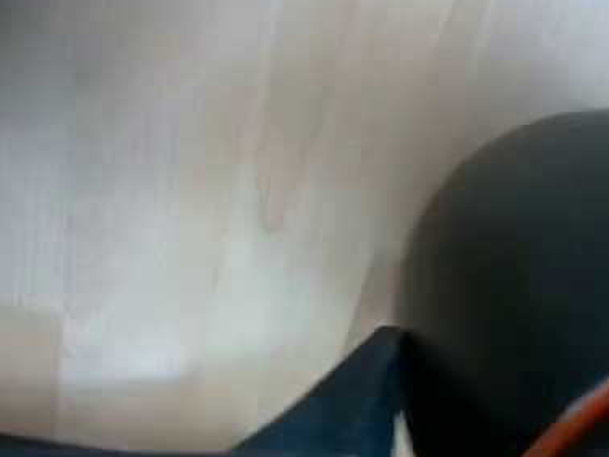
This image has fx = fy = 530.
Input: Camera distance of pixel (x=587, y=83) in cm? Don't use digits.
Output: fifteen centimetres
Input: Which is nearer to us in this shot, pixel (x=72, y=123) or pixel (x=591, y=8)?
Output: pixel (x=591, y=8)
Input: Which is closer: pixel (x=538, y=441), pixel (x=446, y=93)?
Output: pixel (x=538, y=441)
Input: Guess how far pixel (x=225, y=258) is from the lens. Give it in cm. Don't use digits.
Output: eighteen centimetres
Input: Say the depth of pixel (x=182, y=388). Give it in cm. Don't use digits.
Output: twenty centimetres
Input: Now find how far pixel (x=538, y=441) is from pixel (x=587, y=83). Give it in cm. Don't use digits.
Output: twelve centimetres
